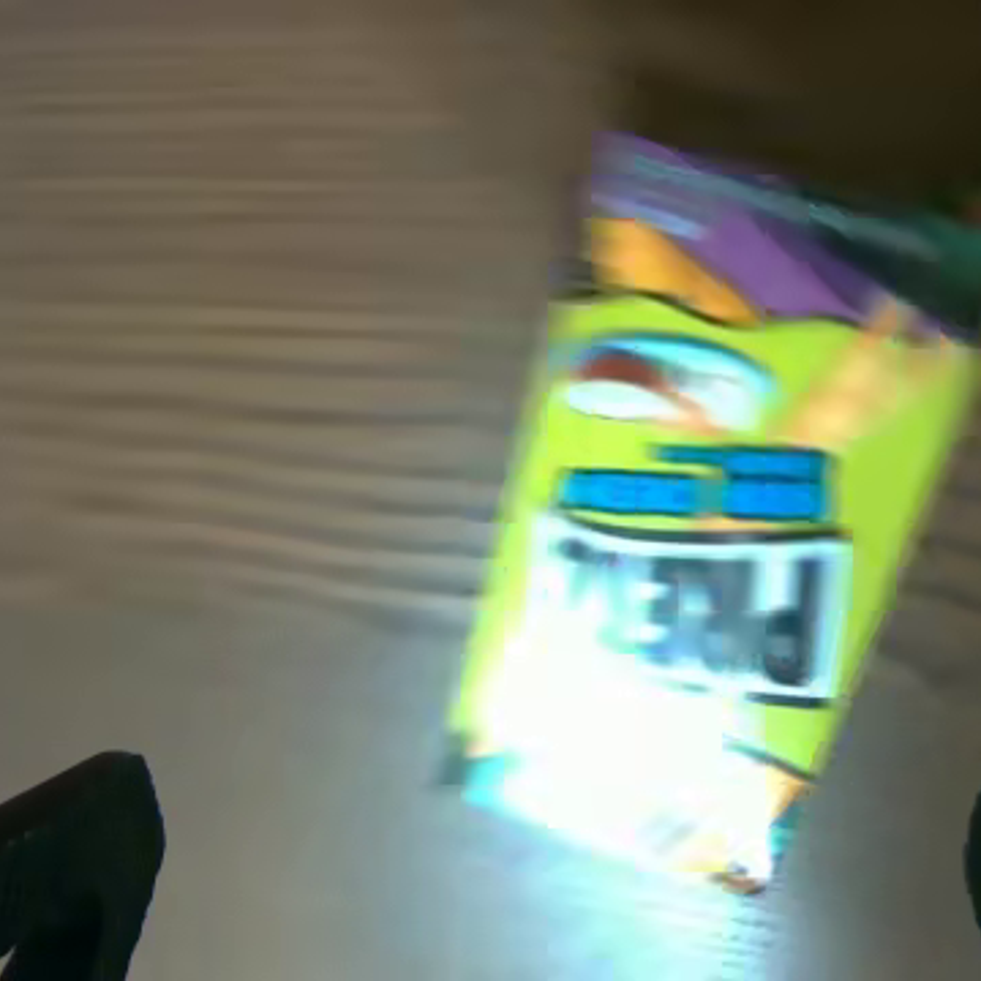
The straight-line distance between the gripper tips and the green packet seen at (756, 382) is 4 in.
